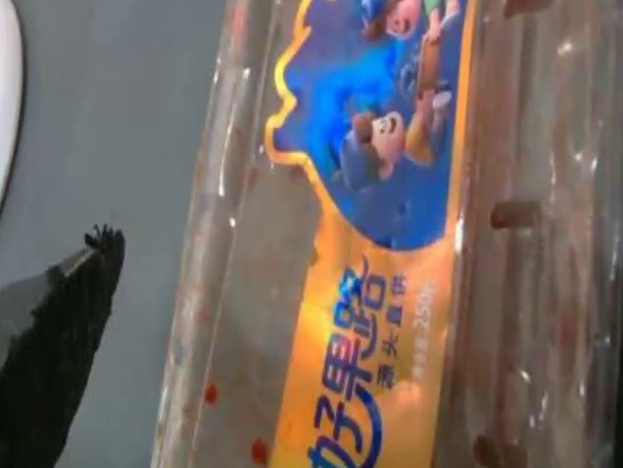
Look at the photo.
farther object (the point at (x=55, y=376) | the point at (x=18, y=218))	The point at (x=18, y=218)
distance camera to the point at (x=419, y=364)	9.9 cm
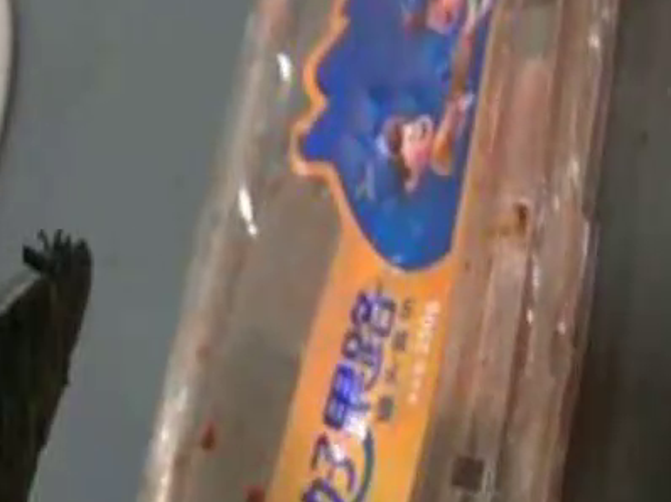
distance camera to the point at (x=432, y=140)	16.4 cm
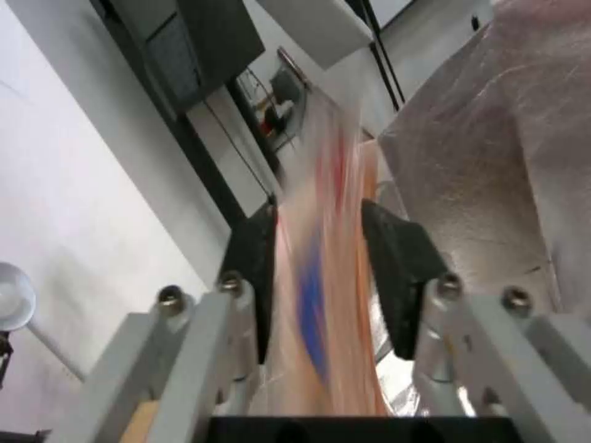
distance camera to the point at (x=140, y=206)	72.6 cm
